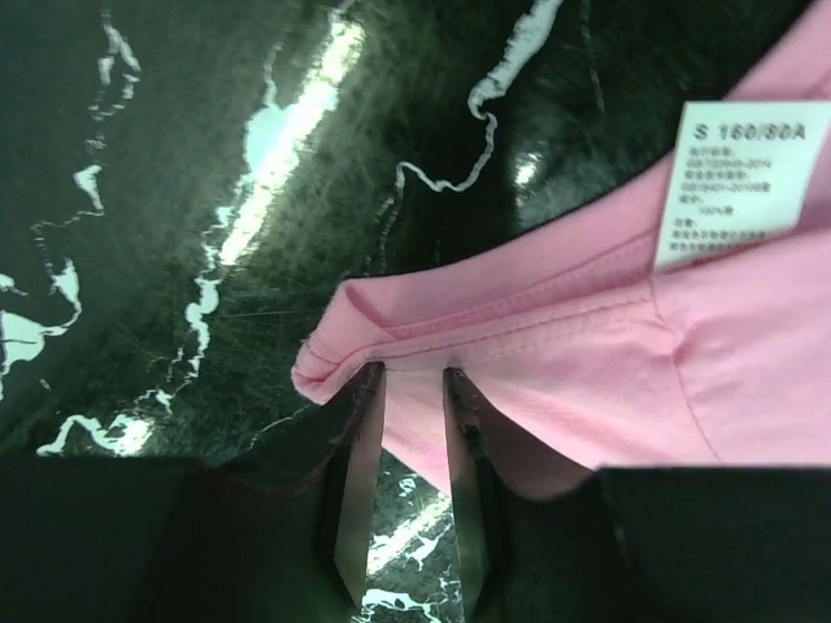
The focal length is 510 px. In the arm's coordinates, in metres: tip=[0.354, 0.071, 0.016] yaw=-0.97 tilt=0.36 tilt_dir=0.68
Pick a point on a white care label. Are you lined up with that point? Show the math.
White care label: pixel (745, 155)
Going straight down, the gripper lands at: (411, 376)
Error right in the image ≈ 0.074 m
Error up in the image ≈ 0.067 m
Image right, in the arm's axes = (cos(yaw), sin(yaw)) = (cos(-0.97), sin(-0.97)) = (0.565, -0.825)
Image up, in the arm's axes = (-sin(yaw), cos(yaw)) = (0.825, 0.565)
Move = error right × image right + error up × image up = 0.074 × (0.565, -0.825) + 0.067 × (0.825, 0.565) = (0.097, -0.023) m
Target = tip + move = (0.354, 0.071) + (0.097, -0.023) = (0.451, 0.048) m
Distance to move = √(0.097² + (-0.023)²) = 0.100 m
Lined up (within 0.02 m)? 0.100 ≥ 0.02, so no
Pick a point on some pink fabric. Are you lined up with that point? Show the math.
Pink fabric: pixel (699, 364)
Going straight down, the gripper lands at: (411, 376)
Error right in the image ≈ 0.078 m
Error up in the image ≈ 0.012 m
Image right, in the arm's axes = (cos(yaw), sin(yaw)) = (cos(-0.97), sin(-0.97)) = (0.565, -0.825)
Image up, in the arm's axes = (-sin(yaw), cos(yaw)) = (0.825, 0.565)
Move = error right × image right + error up × image up = 0.078 × (0.565, -0.825) + 0.012 × (0.825, 0.565) = (0.054, -0.058) m
Target = tip + move = (0.354, 0.071) + (0.054, -0.058) = (0.408, 0.013) m
Distance to move = √(0.054² + (-0.058)²) = 0.079 m
Lined up (within 0.02 m)? 0.079 ≥ 0.02, so no
